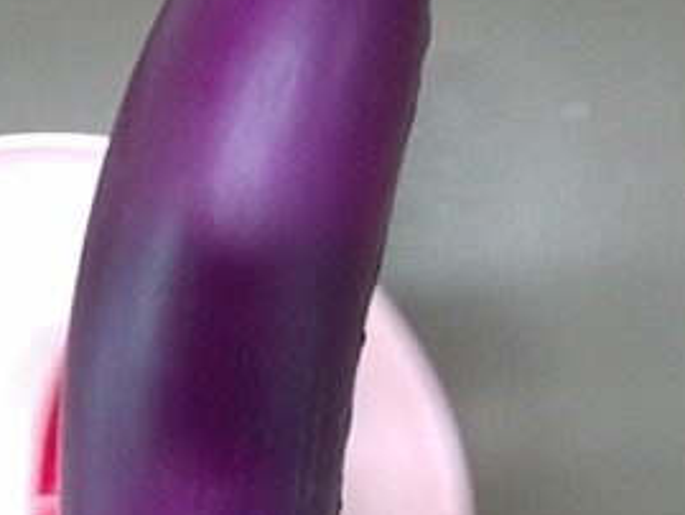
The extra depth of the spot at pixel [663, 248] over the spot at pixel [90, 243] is 15.6 centimetres.
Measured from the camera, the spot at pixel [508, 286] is 26.4 centimetres away.
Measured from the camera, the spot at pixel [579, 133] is 26.5 centimetres away.
